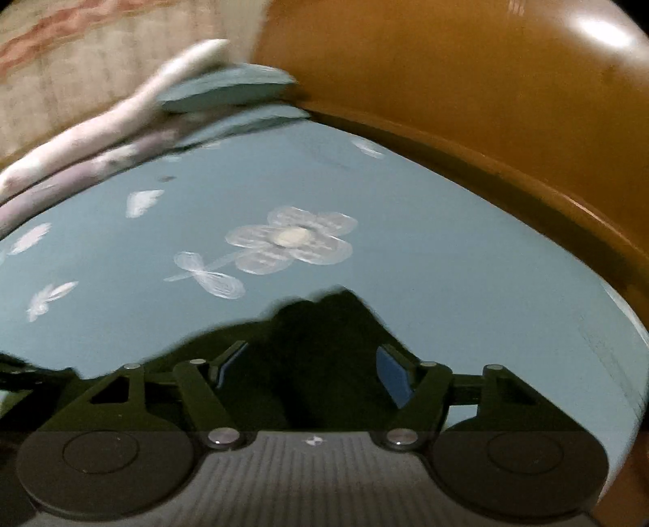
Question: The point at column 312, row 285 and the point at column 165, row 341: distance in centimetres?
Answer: 16.4

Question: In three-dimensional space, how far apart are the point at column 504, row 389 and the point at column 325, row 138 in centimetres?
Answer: 74.7

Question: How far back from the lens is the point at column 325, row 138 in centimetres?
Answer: 71.1

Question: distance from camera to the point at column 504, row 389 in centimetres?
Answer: 7.4

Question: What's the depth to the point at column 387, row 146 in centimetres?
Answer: 62.0

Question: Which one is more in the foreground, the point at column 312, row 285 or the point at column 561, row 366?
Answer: point at column 561, row 366

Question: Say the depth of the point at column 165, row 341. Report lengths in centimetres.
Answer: 27.3

